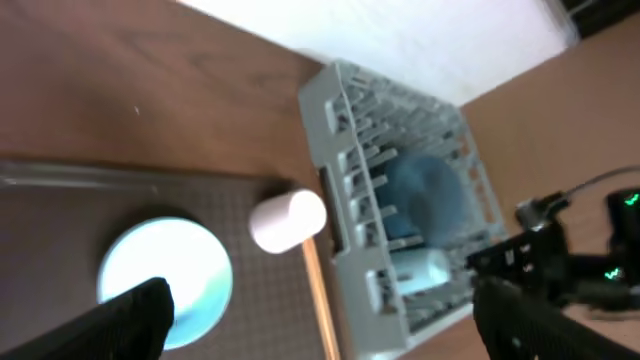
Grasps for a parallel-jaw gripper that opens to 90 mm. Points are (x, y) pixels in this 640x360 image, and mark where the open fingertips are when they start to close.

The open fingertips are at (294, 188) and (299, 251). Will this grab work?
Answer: Yes

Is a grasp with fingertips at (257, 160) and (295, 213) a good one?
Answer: No

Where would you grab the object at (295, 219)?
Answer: [[278, 188], [305, 248]]

